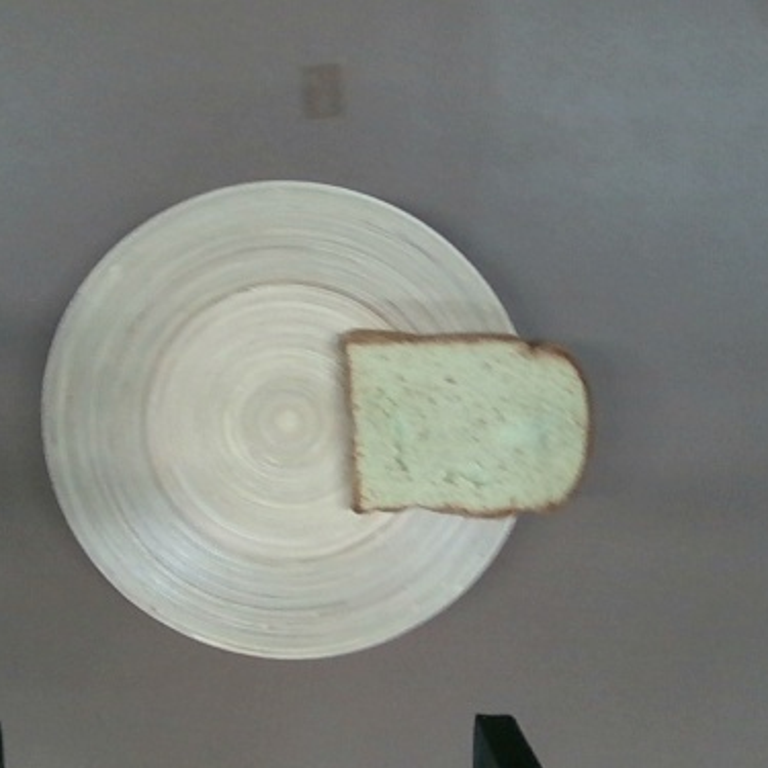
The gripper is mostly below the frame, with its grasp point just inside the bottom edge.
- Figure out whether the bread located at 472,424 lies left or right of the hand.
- right
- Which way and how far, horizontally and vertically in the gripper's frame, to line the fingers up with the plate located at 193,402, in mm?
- left by 54 millimeters, up by 51 millimeters
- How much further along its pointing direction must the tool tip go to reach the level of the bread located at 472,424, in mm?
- roughly 309 millimeters
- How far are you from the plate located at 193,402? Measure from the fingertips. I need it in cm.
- roughly 36.1 centimeters
